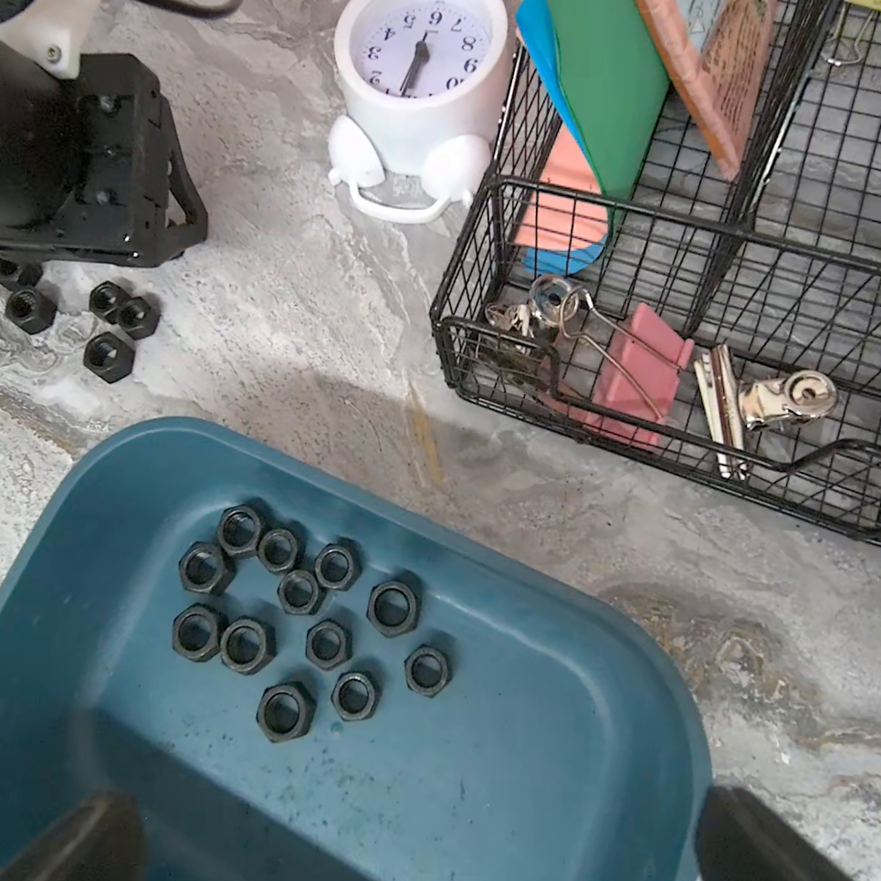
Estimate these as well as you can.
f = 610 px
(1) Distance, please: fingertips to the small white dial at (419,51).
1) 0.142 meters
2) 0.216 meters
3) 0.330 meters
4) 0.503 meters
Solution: 3)
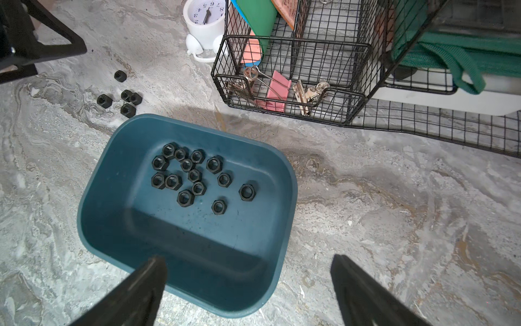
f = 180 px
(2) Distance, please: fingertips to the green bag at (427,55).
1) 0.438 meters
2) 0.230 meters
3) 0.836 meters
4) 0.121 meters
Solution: 2)
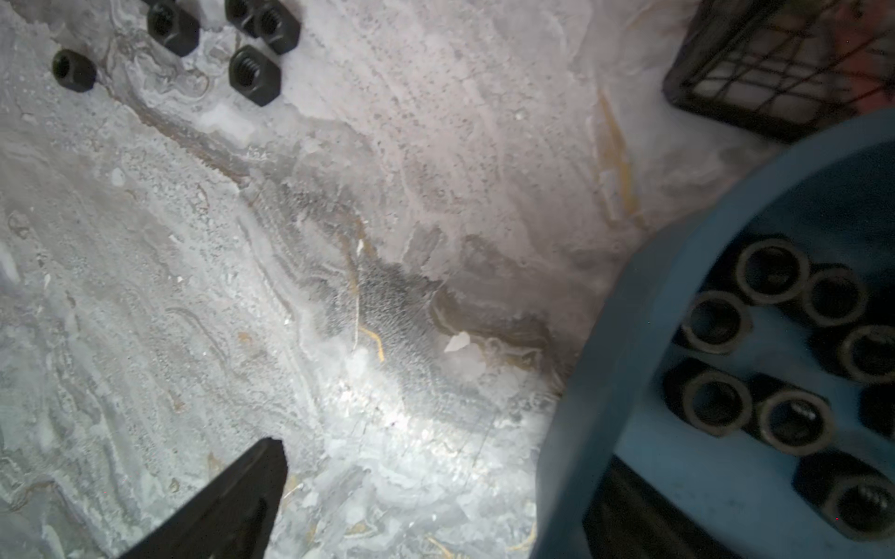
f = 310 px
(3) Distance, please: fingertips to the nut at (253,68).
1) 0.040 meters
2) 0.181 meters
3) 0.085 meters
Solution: 2)
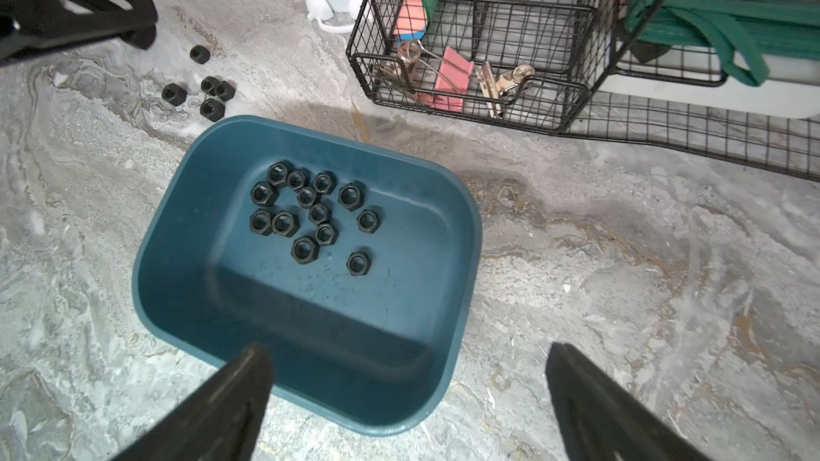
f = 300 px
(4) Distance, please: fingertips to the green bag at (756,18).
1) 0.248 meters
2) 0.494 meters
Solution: 1)
